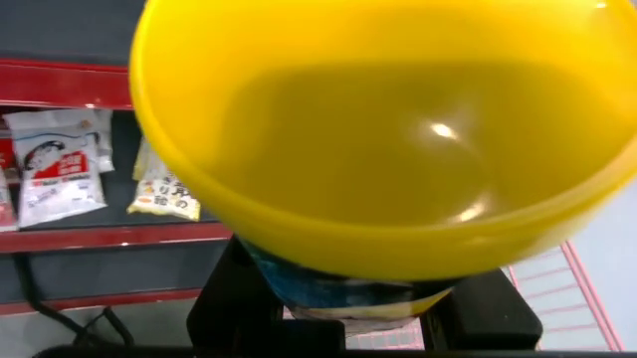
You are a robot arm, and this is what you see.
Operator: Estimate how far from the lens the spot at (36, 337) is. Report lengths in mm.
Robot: It's 915 millimeters away.
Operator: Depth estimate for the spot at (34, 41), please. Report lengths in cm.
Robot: The spot at (34, 41) sits about 27.4 centimeters away.
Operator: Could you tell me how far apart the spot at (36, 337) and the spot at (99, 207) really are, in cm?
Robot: Estimated: 60.9 centimeters.
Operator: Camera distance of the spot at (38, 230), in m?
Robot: Maybe 0.595 meters.
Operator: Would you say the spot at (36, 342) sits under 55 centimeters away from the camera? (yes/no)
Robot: No
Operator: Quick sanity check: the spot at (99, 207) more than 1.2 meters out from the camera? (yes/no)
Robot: No
